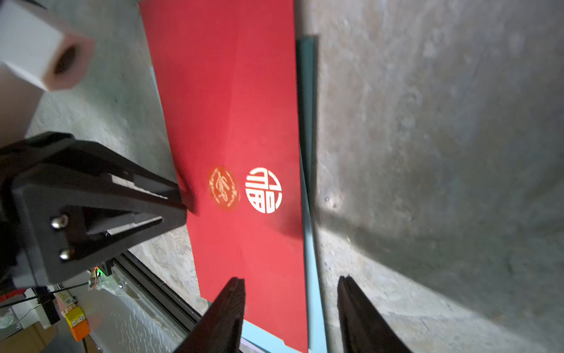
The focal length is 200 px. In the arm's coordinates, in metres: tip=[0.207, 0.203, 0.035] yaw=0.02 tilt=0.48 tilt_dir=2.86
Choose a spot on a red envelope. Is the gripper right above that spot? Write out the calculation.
Red envelope: at (222, 46)
Going straight down, the gripper lands at: (312, 245)
Offset right in the image ≈ -0.055 m
Offset up in the image ≈ 0.105 m
Image right, in the arm's axes = (cos(yaw), sin(yaw)) = (cos(0.02), sin(0.02)) = (1.000, 0.020)
Image up, in the arm's axes = (-sin(yaw), cos(yaw)) = (-0.020, 1.000)
Move = offset right * image right + offset up * image up = -0.055 * (1.000, 0.020) + 0.105 * (-0.020, 1.000) = (-0.057, 0.104) m
New position = tip + move = (0.207, 0.203) + (-0.057, 0.104) = (0.150, 0.307) m
Distance to move = sqrt((-0.057)^2 + 0.104^2) = 0.119 m
Lined up (within 0.02 m)? 0.119 >= 0.02, so no
